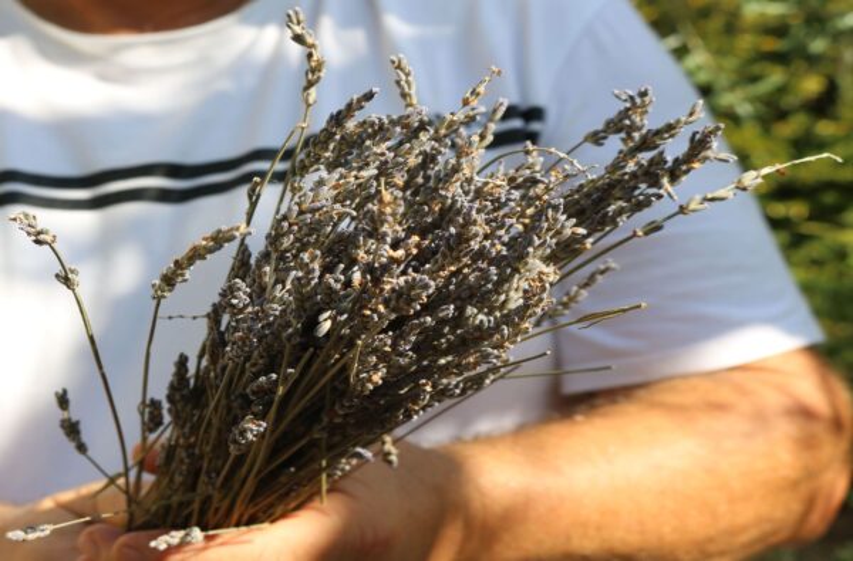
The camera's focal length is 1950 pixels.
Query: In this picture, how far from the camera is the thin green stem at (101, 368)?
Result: 47.8 in.
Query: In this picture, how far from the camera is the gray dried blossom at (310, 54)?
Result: 44.1 in.
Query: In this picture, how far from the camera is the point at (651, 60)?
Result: 65.4 in.
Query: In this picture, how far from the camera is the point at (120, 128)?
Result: 64.1 in.
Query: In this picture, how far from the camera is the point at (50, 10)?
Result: 65.3 in.
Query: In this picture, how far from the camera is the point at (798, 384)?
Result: 65.8 in.
